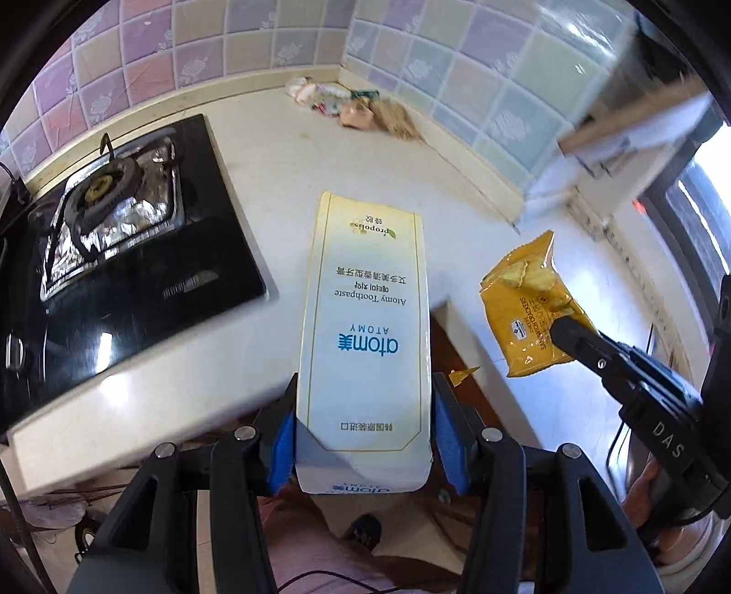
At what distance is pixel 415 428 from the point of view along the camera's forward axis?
97 mm

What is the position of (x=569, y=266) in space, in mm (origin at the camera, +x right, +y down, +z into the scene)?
(325, -67, 356)

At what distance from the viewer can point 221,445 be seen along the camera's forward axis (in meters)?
0.068

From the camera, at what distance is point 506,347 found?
0.508 feet

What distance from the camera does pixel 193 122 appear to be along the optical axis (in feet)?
1.092

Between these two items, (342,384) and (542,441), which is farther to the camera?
(542,441)

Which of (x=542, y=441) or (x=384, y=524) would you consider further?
(x=384, y=524)

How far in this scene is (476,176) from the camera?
0.366m

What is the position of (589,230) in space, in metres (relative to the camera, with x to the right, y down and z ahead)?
(0.466, -0.161, 0.429)

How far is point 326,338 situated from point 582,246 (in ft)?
1.749

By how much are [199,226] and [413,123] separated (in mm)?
383

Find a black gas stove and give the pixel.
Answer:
(119,237)

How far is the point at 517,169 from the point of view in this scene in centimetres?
31.4

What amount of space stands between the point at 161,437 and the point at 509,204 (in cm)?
47.6

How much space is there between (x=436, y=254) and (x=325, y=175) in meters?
0.165

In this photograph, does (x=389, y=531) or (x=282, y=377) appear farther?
(x=389, y=531)

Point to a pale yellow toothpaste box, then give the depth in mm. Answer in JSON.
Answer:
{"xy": [365, 329], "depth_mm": 106}

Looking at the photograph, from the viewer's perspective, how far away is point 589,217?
422 millimetres

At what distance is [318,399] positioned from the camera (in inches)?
3.69
